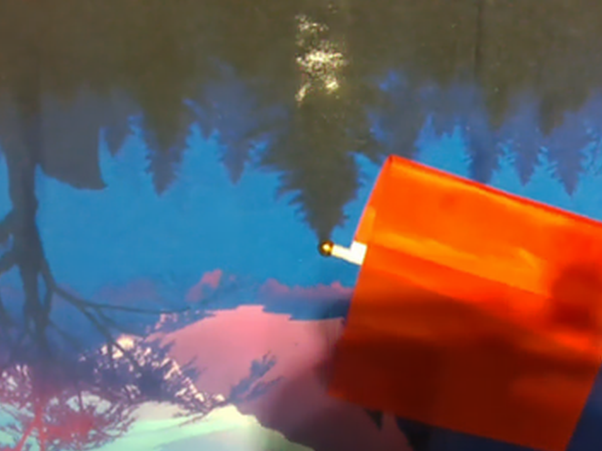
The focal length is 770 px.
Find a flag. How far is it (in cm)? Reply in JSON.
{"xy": [497, 274], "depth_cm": 41.7}
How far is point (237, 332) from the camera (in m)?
0.420
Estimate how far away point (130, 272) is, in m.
0.414
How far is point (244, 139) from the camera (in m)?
0.403
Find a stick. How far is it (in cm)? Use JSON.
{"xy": [352, 255], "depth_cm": 41.4}
